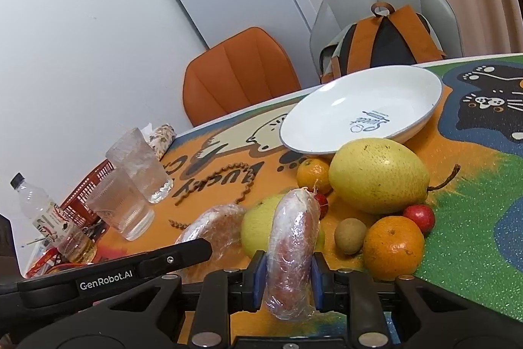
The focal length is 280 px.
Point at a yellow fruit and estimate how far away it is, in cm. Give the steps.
Location: (378, 176)
Edges: (373, 213), (384, 139)
Apparent size = sqrt((384 - 373)^2 + (213 - 139)^2) = 75 px
Actual size: about 5.8 cm
Depth = focal length * actual size / apparent size = 280 * 5.8 / 75 = 21.7 cm
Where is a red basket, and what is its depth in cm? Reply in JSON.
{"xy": [74, 207], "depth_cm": 53.1}
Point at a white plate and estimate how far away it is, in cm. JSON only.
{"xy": [391, 102], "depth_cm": 35.2}
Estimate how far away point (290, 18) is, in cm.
99.6
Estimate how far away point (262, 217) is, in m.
0.221
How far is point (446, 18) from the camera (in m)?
0.559
